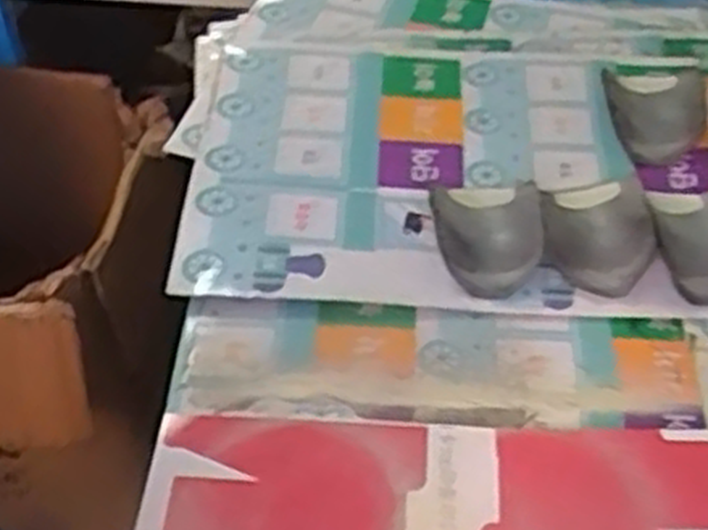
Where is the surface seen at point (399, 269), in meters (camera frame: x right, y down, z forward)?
(0.043, 0.005, 0.983)

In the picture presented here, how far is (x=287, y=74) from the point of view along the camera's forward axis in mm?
1207

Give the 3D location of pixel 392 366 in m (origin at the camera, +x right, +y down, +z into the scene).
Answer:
(0.034, 0.088, 0.899)

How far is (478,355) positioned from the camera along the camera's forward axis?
0.922 m

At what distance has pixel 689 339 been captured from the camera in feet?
3.064

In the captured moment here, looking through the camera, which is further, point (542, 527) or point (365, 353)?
point (365, 353)

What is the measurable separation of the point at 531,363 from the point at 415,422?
12.5 cm

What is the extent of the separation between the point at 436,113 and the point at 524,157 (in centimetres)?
12.1

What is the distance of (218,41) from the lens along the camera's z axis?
1233mm

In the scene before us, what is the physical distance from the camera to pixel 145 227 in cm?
134.7

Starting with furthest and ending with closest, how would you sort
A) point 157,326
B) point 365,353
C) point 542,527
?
point 157,326 → point 365,353 → point 542,527

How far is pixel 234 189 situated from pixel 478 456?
1.259 feet

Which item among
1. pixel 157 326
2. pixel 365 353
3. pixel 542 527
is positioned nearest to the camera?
pixel 542 527

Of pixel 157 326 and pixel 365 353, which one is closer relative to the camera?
pixel 365 353

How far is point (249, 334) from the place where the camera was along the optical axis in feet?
3.029

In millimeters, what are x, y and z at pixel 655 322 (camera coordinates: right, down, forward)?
(276, 53, 942)

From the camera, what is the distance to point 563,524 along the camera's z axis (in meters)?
0.780

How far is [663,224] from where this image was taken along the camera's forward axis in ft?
3.278

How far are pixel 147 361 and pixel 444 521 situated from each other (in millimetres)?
635

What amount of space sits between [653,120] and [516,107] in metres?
0.151

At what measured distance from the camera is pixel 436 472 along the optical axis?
82.1 cm

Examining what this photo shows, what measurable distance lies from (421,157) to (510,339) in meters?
0.263
